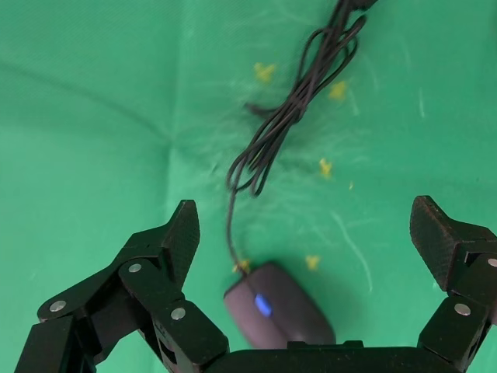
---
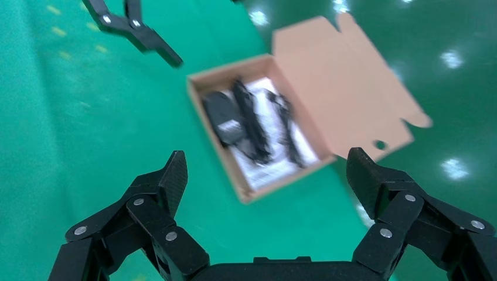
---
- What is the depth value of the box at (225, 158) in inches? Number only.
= 18.4
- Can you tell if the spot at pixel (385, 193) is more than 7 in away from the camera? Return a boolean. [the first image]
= true
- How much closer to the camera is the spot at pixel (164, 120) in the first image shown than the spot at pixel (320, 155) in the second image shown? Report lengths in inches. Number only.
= 11.0
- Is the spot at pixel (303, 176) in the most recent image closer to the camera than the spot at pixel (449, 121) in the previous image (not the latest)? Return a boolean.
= false
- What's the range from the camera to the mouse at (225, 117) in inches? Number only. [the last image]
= 19.3
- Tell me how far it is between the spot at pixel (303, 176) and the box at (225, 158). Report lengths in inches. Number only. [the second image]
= 6.1
